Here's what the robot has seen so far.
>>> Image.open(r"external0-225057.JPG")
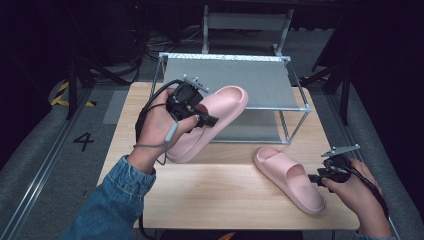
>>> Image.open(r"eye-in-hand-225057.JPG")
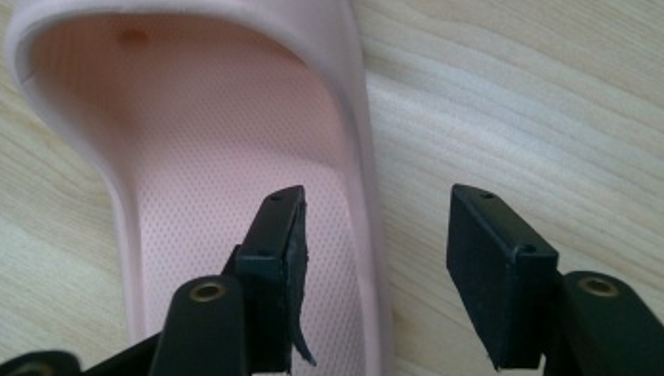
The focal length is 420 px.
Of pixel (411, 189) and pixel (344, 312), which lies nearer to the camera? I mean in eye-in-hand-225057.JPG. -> pixel (344, 312)
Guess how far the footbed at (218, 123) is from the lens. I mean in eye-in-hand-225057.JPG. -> 151 millimeters
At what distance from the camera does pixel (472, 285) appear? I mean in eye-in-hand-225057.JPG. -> 87 millimeters
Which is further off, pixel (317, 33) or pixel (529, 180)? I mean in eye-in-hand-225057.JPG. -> pixel (529, 180)
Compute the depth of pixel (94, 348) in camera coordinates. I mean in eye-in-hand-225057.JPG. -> 159 millimeters
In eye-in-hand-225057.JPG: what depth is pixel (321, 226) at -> 138 millimeters
